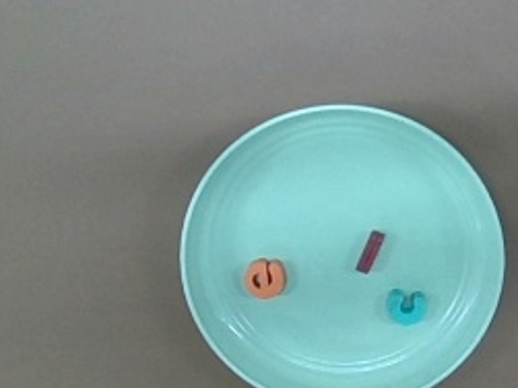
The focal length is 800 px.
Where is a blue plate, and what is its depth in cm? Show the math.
Position in the image: (298, 192)
Endpoints: (182, 257), (504, 257)
Apparent size = 504 - 182 = 322 px
Real size: about 19.7 cm
Depth = focal length * real size / apparent size = 800 * 19.7 / 322 = 48.9 cm
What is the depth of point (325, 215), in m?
0.503
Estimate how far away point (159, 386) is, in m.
0.532
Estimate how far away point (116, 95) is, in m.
0.485
